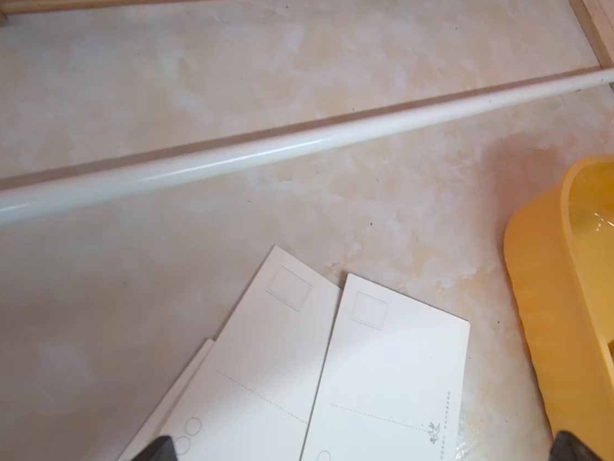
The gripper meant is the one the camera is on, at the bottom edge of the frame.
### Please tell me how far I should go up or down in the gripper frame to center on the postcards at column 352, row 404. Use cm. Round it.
down: 8 cm

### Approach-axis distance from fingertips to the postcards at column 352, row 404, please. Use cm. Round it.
8 cm

